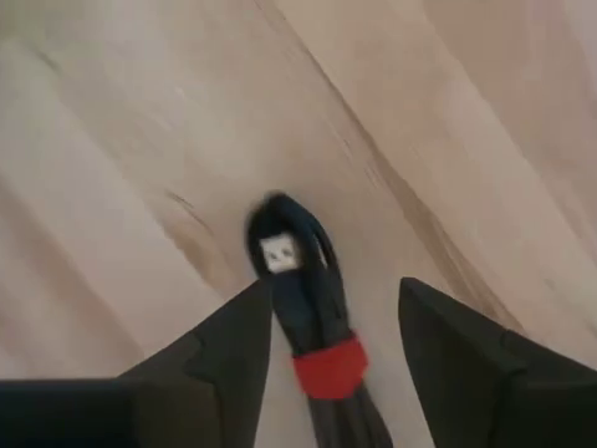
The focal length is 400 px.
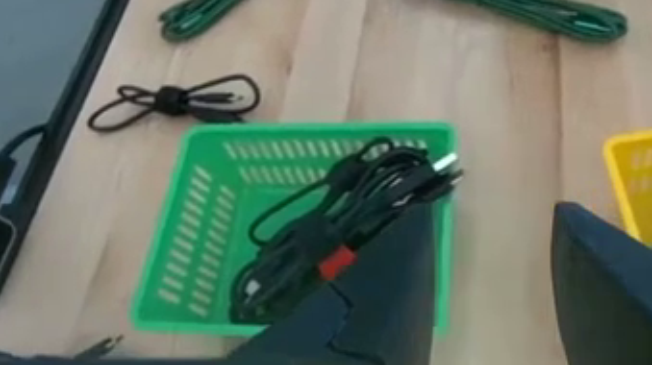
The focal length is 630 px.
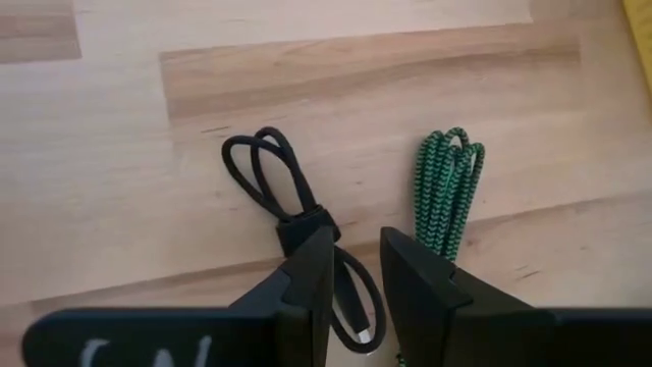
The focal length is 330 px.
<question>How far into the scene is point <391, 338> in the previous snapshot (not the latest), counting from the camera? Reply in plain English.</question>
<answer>Point <391, 338> in the previous snapshot (not the latest) lies at roughly 6.2 cm from the camera.</answer>
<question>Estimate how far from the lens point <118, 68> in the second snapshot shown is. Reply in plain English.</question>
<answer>The distance between the lens and point <118, 68> in the second snapshot shown is 48.4 cm.</answer>
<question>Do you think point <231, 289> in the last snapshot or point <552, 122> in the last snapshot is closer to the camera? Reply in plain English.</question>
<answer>Comparing point <231, 289> in the last snapshot with point <552, 122> in the last snapshot, the nearer to the camera is point <231, 289> in the last snapshot.</answer>
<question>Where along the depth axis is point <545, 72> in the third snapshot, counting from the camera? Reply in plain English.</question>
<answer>In camera coordinates, point <545, 72> in the third snapshot has a depth of 16.2 cm.</answer>
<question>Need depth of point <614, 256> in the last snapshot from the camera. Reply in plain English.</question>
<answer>Measured from the camera, point <614, 256> in the last snapshot is 17.1 cm away.</answer>
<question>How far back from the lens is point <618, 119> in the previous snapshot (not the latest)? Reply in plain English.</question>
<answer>The estimated depth of point <618, 119> in the previous snapshot (not the latest) from the camera is 35.7 cm.</answer>
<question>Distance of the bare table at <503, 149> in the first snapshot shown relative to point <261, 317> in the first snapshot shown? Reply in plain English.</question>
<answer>The Euclidean distance from point <261, 317> in the first snapshot shown to the bare table at <503, 149> in the first snapshot shown measures 13.3 cm.</answer>
